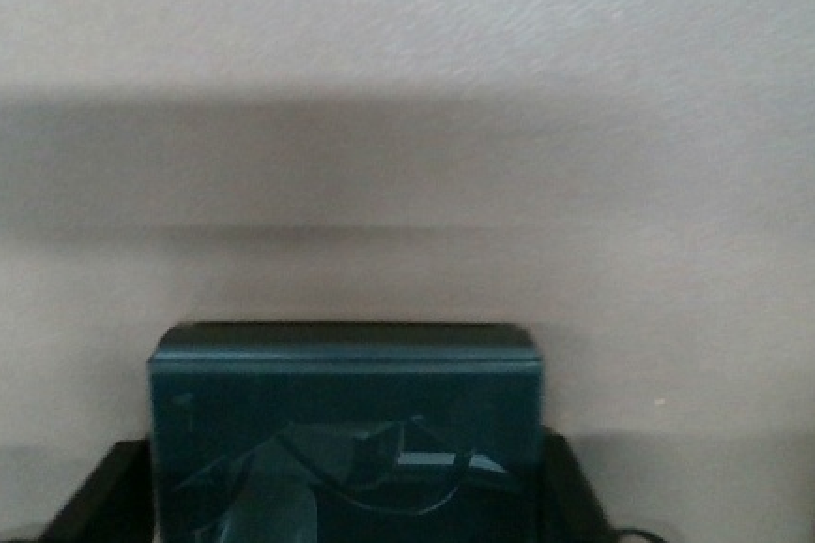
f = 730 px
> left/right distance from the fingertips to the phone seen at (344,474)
0.002 metres to the right
